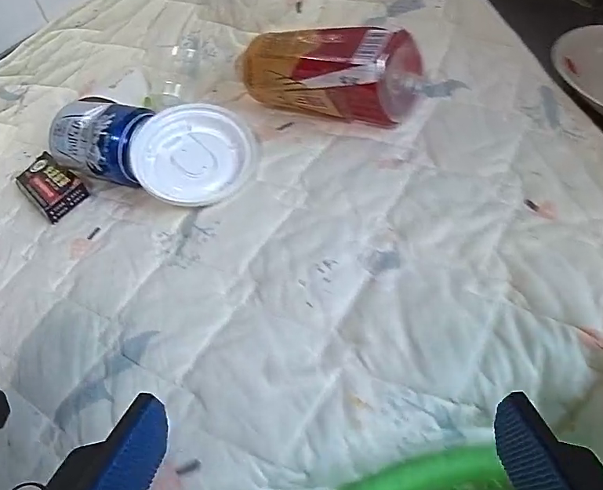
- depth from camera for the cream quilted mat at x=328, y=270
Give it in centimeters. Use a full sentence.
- The cream quilted mat at x=328, y=270 lies at roughly 28.3 cm from the camera.
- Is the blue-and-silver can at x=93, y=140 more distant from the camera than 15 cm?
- yes
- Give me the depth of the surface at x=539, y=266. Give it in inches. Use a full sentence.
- The surface at x=539, y=266 is at a depth of 9.7 in.
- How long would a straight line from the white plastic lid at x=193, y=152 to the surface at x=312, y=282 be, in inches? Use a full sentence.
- The distance from the white plastic lid at x=193, y=152 to the surface at x=312, y=282 is 6.2 in.
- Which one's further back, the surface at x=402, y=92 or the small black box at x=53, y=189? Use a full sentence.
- Of the pair the surface at x=402, y=92 and the small black box at x=53, y=189, the one farther out is the small black box at x=53, y=189.
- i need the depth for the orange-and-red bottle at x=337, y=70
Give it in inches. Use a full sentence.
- The orange-and-red bottle at x=337, y=70 lies at roughly 12.8 in from the camera.
